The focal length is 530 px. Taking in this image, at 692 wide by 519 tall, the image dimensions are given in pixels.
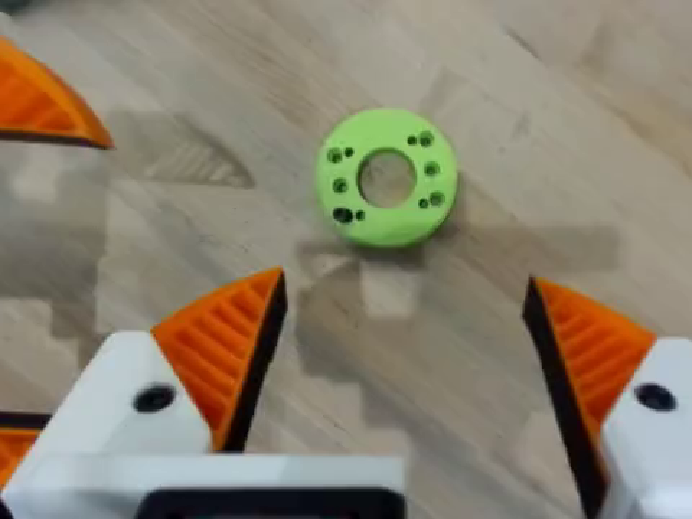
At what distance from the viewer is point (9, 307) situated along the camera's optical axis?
368 millimetres

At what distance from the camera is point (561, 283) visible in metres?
0.336

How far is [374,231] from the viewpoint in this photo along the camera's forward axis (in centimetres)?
32.7

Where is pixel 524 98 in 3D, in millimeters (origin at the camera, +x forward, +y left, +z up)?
(333, -116, 105)

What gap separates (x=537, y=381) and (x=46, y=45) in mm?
386

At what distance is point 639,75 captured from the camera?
1.071ft

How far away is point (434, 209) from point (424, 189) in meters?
0.014

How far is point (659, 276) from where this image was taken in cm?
33.0

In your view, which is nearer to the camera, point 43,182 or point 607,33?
point 607,33

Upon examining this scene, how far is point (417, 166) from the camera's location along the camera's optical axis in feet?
1.068

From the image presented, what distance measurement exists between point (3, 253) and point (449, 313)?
0.961ft

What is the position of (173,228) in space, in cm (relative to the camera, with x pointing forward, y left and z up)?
(35.5, 11.1, 2.0)

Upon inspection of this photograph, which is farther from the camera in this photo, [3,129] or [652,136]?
[652,136]

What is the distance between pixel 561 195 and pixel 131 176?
0.917ft

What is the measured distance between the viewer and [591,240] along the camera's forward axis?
1.092 feet

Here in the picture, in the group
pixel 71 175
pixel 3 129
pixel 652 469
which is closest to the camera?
pixel 652 469

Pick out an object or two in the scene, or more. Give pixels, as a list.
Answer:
- lime-green plastic ring [385,176]

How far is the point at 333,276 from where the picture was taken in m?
0.348
